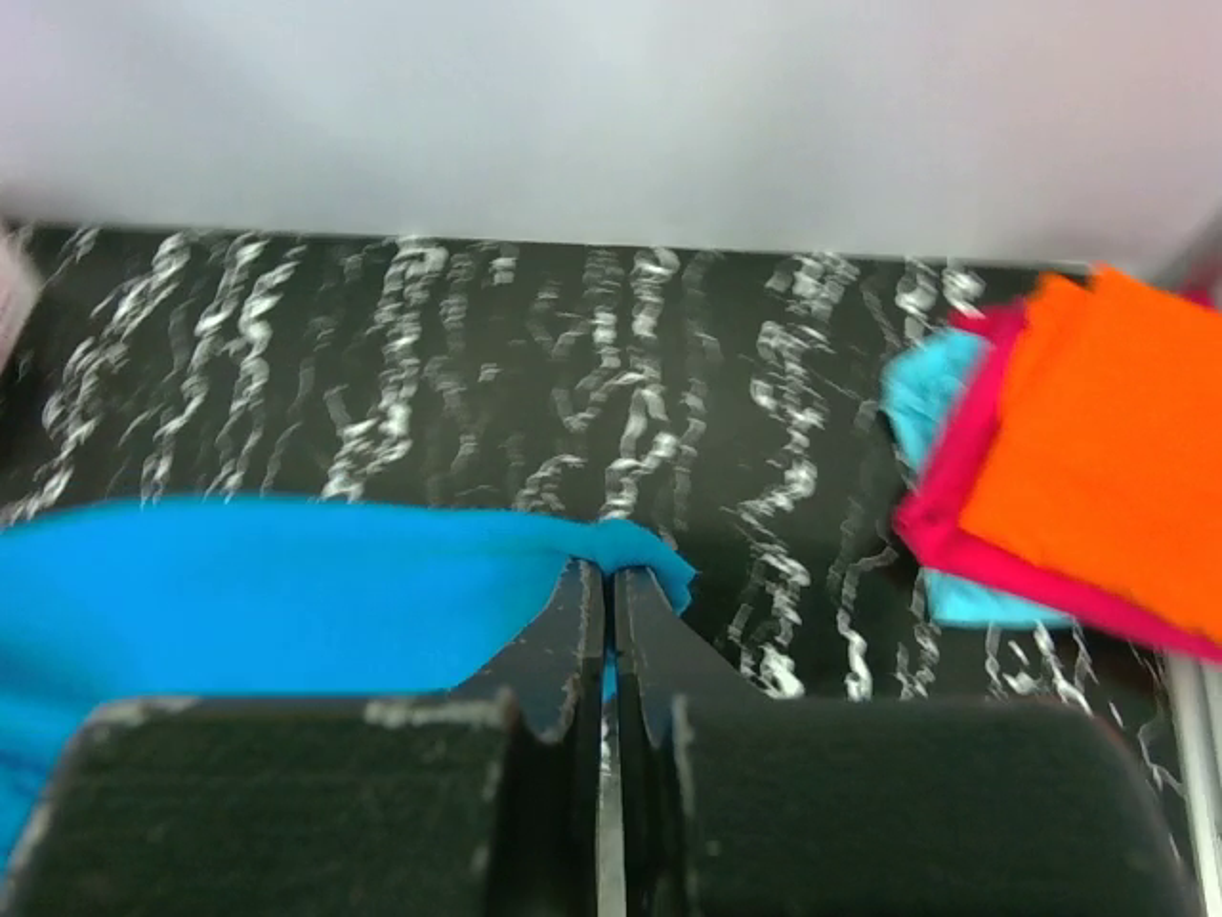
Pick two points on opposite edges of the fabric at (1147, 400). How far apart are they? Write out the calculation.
Physical size ≈ 19.4 cm
Edge pixels: (1089, 582), (1181, 299)
Apparent size = √((1181 − 1089)² + (582 − 299)²) = 298 px
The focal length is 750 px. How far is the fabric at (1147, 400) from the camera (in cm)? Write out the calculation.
Distance from the camera = focal length × physical size / apparent size = 750 × 19.4 / 298 = 48.8 cm
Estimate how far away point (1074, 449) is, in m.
0.470
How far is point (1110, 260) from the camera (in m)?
0.604
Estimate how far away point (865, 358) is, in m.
0.598
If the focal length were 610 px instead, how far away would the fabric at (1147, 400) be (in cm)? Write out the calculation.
Distance from the camera = focal length × physical size / apparent size = 610 × 19.4 / 298 = 39.7 cm
